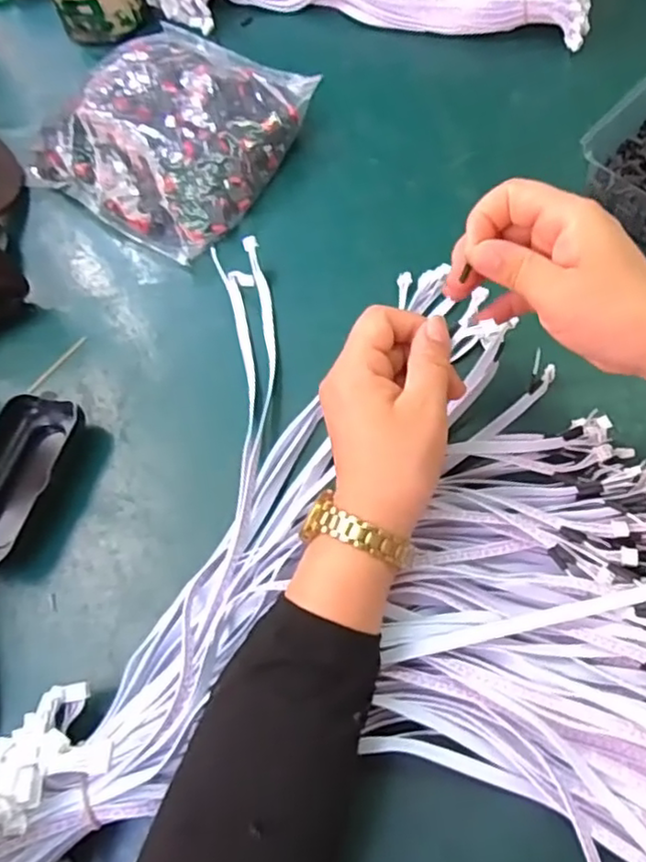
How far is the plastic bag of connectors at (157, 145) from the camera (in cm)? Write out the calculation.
Edges: (219, 44), (112, 228)
Actual span ≈ 17.1 cm
Span in pixels = √((219 − 112)² + (228 − 44)²) = 213 px
Focal length ≈ 640 px
Distance from the camera = focal length × actual span / span in pixels = 640 × 17.1 / 213 = 51.4 cm
